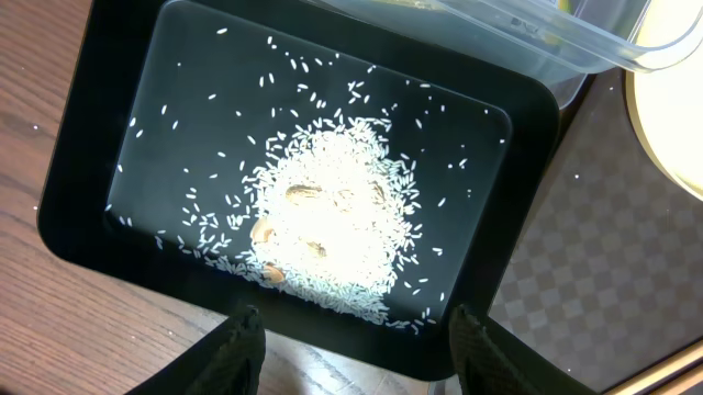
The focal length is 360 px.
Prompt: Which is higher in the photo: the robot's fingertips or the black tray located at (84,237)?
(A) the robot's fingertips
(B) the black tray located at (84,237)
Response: B

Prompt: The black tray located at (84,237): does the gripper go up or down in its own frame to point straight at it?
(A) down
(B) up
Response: A

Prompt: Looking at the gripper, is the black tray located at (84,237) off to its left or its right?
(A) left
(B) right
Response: A

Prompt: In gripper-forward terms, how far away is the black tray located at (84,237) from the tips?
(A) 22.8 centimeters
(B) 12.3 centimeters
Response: B

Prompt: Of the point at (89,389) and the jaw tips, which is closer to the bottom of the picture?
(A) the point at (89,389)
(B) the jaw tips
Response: A

